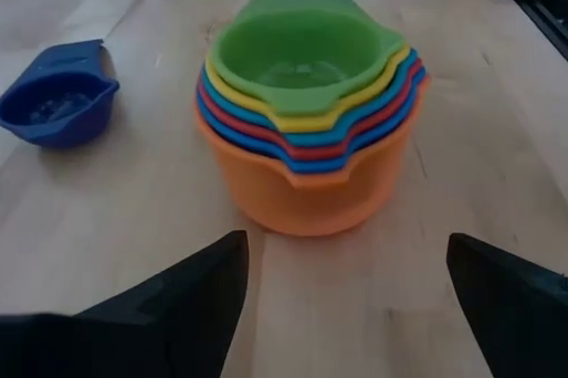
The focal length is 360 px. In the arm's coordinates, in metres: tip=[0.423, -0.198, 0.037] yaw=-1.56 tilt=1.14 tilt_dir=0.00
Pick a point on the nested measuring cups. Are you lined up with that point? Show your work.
Nested measuring cups: pixel (304, 119)
Spot straight below the gripper: (349, 305)
Error right in the picture ≈ -0.016 m
Error up in the picture ≈ 0.022 m
Picture right, in the arm's axes = (cos(yaw), sin(yaw)) = (cos(-1.56), sin(-1.56)) = (0.011, -1.000)
Picture up, in the arm's axes = (-sin(yaw), cos(yaw)) = (1.000, 0.011)
Move = error right × picture right + error up × picture up = -0.016 × (0.011, -1.000) + 0.022 × (1.000, 0.011) = (0.022, 0.016) m
New position = tip + move = (0.423, -0.198) + (0.022, 0.016) = (0.445, -0.182) m
Length of the move = √(0.022² + 0.016²) = 0.027 m
Lined up (within 0.02 m)? 0.027 ≥ 0.02, so no
